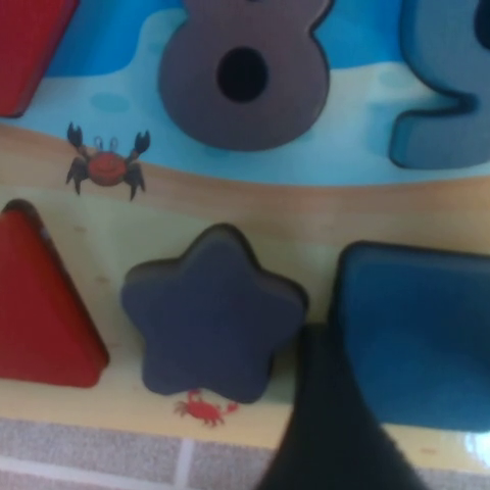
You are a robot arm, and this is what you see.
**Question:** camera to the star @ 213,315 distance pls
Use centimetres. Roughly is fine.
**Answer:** 12 cm.

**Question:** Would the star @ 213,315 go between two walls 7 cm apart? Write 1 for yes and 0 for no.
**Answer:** 1

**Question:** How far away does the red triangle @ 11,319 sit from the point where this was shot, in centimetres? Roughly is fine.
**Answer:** 12 cm.

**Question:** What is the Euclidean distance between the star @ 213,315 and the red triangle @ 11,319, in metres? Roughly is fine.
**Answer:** 0.04 m.

